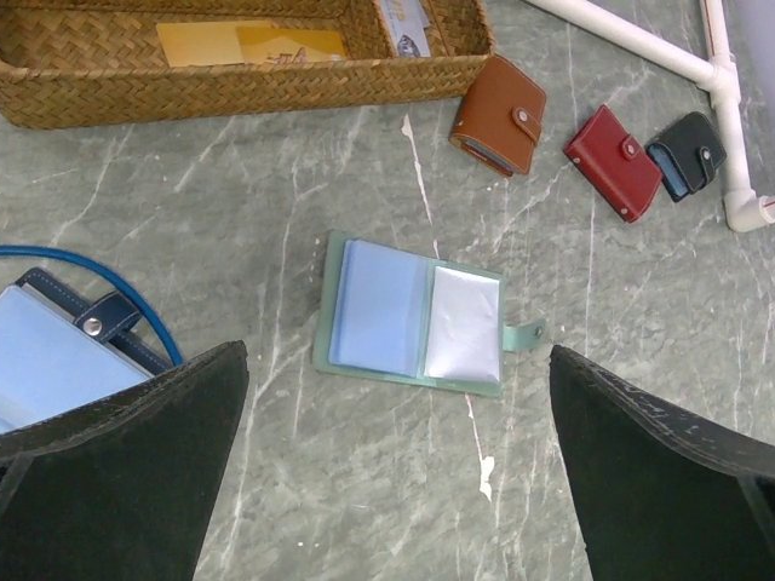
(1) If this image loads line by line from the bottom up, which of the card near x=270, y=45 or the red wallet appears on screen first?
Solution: the red wallet
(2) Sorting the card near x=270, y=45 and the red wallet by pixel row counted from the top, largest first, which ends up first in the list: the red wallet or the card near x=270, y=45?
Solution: the red wallet
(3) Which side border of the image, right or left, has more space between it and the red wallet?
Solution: left
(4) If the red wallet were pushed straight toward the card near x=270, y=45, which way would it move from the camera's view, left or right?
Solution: left
